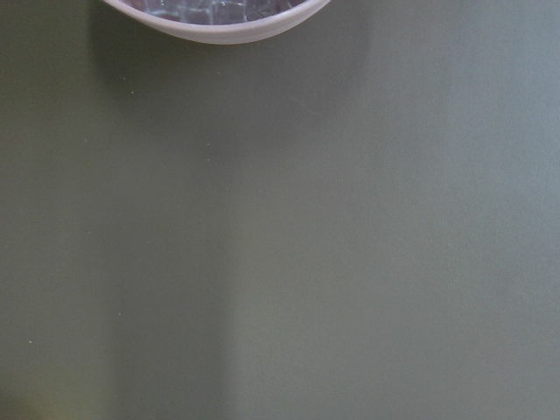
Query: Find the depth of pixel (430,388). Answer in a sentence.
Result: I'd estimate 30.9 centimeters.
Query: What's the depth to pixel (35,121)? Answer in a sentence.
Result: It's about 29.9 centimeters away.
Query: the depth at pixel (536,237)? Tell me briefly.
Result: 30.4 centimeters, roughly.
